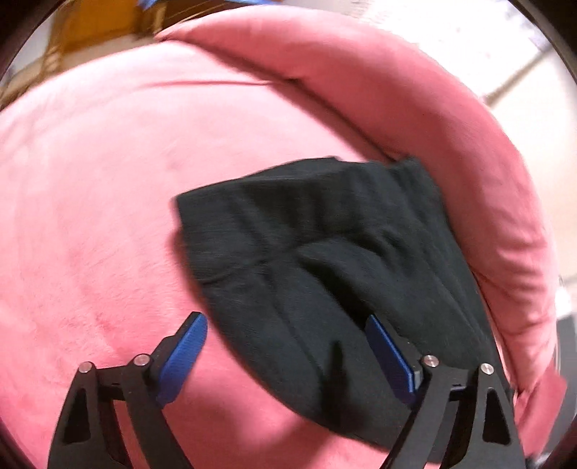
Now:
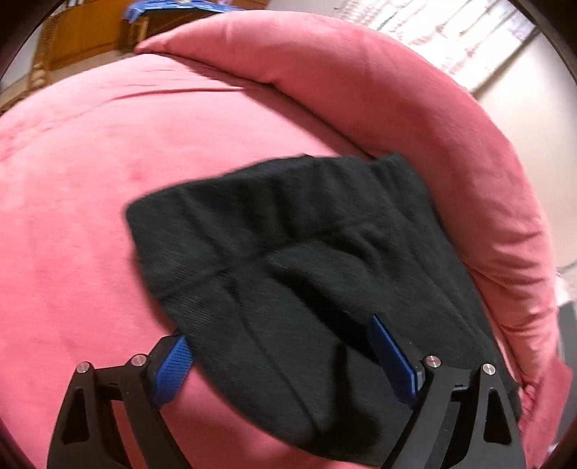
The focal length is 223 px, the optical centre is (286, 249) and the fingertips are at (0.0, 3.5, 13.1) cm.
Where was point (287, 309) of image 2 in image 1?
[315, 296]
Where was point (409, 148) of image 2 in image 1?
[425, 152]
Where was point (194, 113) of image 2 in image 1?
[225, 106]
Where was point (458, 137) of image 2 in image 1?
[470, 146]
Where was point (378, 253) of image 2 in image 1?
[394, 251]
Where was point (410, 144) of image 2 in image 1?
[425, 149]
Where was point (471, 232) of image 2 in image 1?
[477, 236]
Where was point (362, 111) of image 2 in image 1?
[383, 114]
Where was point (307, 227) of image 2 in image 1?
[335, 225]
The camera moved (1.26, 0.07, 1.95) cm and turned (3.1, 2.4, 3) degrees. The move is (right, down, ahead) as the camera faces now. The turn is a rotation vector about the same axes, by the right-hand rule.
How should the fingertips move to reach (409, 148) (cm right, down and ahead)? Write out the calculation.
In image 1: (425, 152)
Lens distortion: too large to triangulate
Depth by eye ≈ 19.8 cm
Right of the camera ≈ 13.5 cm
Down from the camera ≈ -11.1 cm
Offset = (right, down, depth) - fingertips = (13.5, -11.1, 19.8) - (0.0, 3.5, 13.1) = (13.5, -14.6, 6.7) cm
Between the fingers? no
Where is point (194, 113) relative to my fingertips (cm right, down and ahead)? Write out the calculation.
In image 1: (225, 106)
Lens distortion: too large to triangulate
Depth by eye ≈ 20.0 cm
Right of the camera ≈ -10.4 cm
Down from the camera ≈ -15.3 cm
Offset = (right, down, depth) - fingertips = (-10.4, -15.3, 20.0) - (0.0, 3.5, 13.1) = (-10.4, -18.8, 6.9) cm
Between the fingers? no
